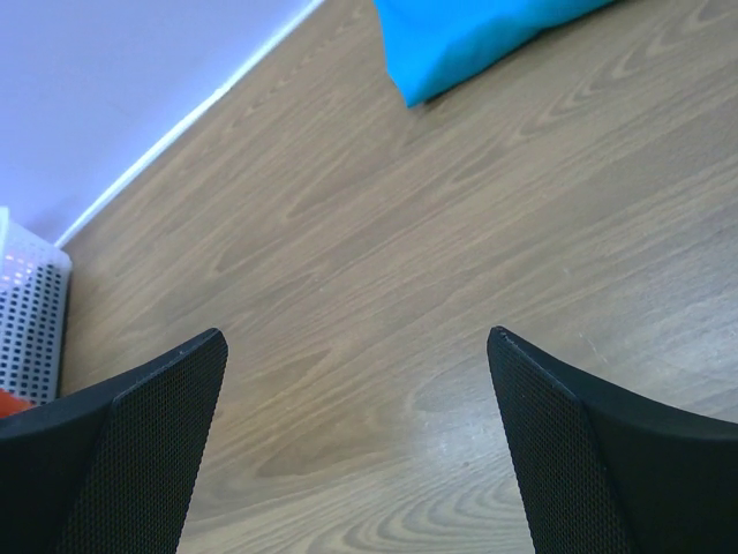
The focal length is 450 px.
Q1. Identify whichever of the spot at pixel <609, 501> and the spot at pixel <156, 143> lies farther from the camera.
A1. the spot at pixel <156, 143>

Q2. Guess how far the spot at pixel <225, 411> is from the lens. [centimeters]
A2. 41.7 cm

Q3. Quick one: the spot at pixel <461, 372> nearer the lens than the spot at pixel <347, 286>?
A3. yes

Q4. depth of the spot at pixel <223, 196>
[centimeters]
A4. 51.2 cm

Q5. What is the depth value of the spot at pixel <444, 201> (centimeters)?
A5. 34.2 cm

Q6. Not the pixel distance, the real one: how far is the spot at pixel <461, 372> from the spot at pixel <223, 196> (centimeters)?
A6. 34.8 cm

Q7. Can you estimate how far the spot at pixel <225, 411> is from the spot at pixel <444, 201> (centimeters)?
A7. 27.3 cm

